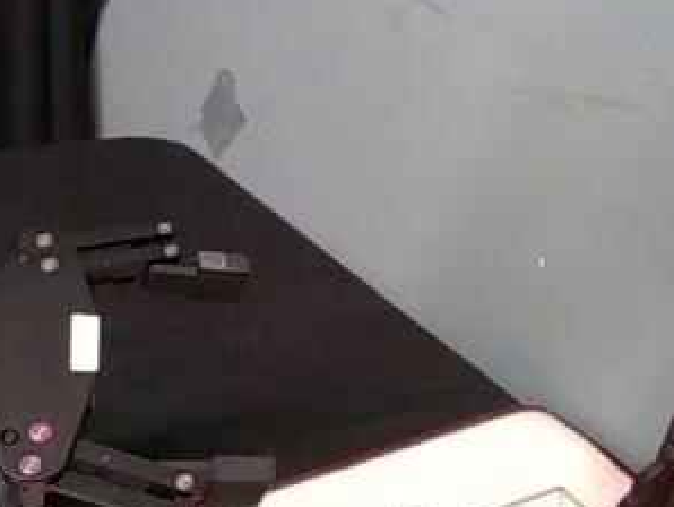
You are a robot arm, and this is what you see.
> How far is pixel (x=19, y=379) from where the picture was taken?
approx. 243 mm
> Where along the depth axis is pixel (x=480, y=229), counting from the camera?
approx. 500 mm
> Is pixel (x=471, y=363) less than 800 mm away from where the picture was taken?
yes
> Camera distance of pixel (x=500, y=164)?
approx. 480 mm
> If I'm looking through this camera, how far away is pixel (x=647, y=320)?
approx. 424 mm
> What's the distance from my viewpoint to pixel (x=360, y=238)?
approx. 584 mm
